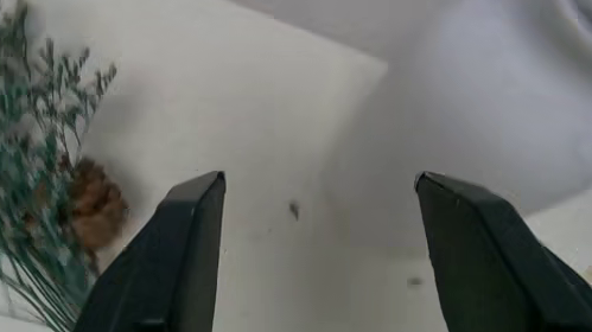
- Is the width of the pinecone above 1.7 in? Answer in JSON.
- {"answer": false}
